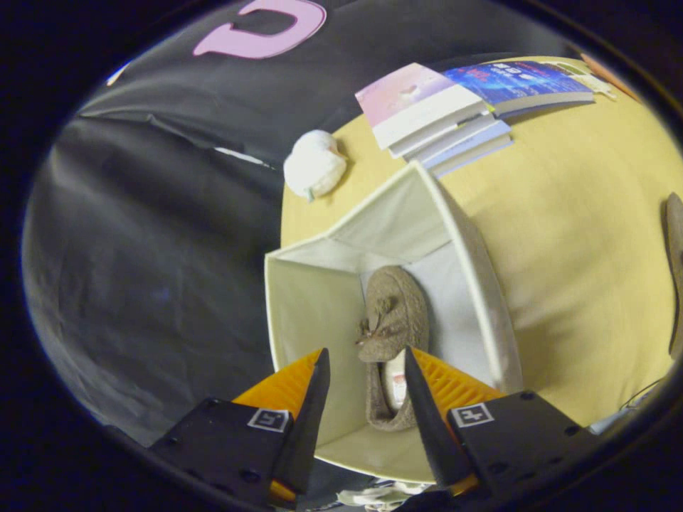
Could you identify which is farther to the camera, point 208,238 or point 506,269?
point 208,238

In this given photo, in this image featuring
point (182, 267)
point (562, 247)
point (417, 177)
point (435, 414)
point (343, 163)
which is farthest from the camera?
point (182, 267)

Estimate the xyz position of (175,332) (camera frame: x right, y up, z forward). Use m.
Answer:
(-0.406, -0.199, 0.425)

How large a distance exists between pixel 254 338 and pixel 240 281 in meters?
0.17

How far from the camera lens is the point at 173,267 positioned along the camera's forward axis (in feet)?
1.55

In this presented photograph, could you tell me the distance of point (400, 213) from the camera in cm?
18.3

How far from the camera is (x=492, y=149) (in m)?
0.25

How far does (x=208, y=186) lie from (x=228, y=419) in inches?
28.38

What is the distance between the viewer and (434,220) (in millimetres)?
206

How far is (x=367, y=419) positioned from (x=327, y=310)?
18.2 centimetres

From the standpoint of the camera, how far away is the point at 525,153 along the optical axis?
0.718ft

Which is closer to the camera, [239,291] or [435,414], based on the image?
[435,414]

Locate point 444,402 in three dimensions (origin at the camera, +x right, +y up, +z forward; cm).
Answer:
(4.3, -7.3, 7.5)

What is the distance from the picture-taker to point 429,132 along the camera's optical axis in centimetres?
24.8

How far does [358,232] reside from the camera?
0.20 metres

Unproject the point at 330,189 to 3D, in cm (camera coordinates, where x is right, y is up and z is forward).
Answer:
(-2.6, 16.1, 47.5)

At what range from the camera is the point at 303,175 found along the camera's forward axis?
1.416ft

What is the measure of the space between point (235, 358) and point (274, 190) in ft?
2.03

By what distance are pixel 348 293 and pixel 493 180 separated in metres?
0.27

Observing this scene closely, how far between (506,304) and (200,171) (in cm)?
81.7

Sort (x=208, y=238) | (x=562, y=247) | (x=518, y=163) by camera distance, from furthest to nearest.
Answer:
(x=208, y=238), (x=518, y=163), (x=562, y=247)

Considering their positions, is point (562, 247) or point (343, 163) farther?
point (343, 163)

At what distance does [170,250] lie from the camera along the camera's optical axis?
18.67 inches
